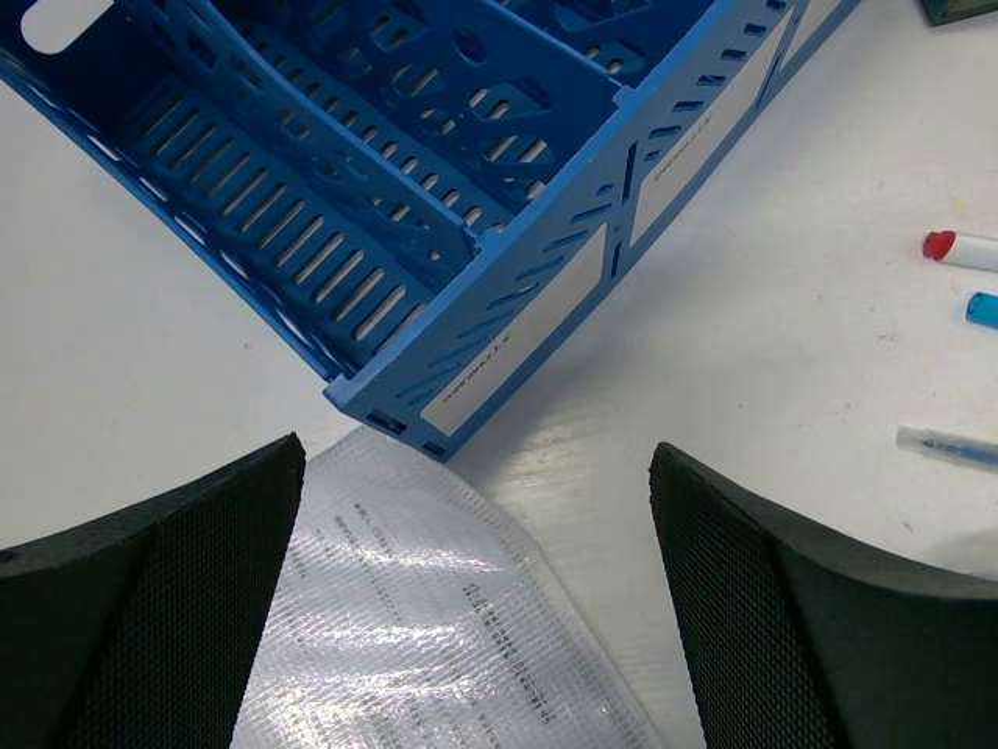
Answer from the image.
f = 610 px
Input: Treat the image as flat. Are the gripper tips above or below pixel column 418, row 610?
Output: The gripper tips appear above pixel column 418, row 610 in the image.
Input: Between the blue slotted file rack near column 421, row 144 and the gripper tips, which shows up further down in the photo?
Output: In the photo, the gripper tips appear further down.
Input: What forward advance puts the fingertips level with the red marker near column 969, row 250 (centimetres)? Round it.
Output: Approx. 12cm.
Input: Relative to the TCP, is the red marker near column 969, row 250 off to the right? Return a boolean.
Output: true
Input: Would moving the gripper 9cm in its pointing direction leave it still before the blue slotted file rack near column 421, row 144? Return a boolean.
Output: true
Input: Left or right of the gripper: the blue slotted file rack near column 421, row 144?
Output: My answer: left.
